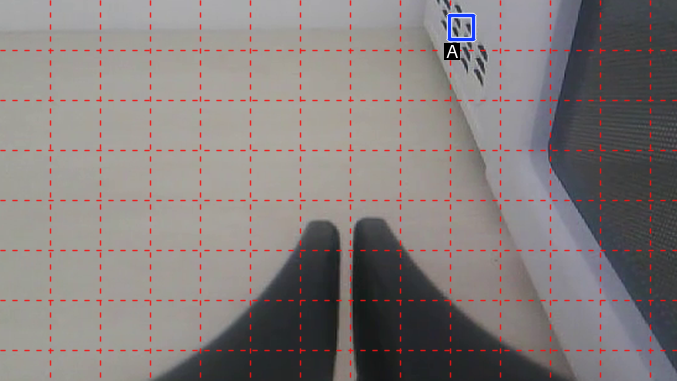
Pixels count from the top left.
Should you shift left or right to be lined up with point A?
Right
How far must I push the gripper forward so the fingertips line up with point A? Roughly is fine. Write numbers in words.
Thirty-nine centimetres
